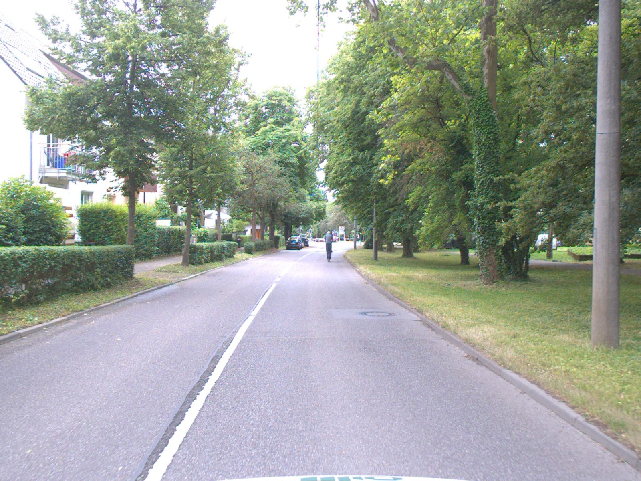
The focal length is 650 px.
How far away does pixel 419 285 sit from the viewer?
62.5ft

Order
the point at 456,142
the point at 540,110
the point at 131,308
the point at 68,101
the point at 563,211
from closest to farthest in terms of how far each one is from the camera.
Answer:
the point at 540,110 → the point at 563,211 → the point at 131,308 → the point at 68,101 → the point at 456,142

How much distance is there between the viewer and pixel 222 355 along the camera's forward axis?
844 centimetres

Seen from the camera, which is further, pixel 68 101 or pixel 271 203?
pixel 271 203

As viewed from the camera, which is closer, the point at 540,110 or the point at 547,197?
the point at 540,110

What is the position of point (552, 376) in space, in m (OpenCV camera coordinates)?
(2.37, 1.32, 6.64)

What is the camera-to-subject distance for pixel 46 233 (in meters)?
20.7

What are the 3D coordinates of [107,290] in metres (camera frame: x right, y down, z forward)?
(-5.50, 1.22, 16.72)

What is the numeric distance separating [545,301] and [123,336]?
9838 millimetres

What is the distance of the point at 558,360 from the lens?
289 inches

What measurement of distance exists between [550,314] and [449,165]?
33.7 feet

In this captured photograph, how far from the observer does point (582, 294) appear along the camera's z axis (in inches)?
675

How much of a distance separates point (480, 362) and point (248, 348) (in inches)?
123

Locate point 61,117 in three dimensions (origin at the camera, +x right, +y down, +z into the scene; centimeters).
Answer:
(-699, -315, 1740)

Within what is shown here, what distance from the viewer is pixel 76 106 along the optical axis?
17.6m

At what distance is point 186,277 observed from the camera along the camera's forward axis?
78.4ft

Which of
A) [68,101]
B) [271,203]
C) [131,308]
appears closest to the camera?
[131,308]

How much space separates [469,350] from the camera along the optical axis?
8.97 metres

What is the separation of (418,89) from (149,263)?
55.8ft

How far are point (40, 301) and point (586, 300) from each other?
484 inches

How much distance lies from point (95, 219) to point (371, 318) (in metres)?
16.9

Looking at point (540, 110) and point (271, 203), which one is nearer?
point (540, 110)

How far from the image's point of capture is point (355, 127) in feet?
125
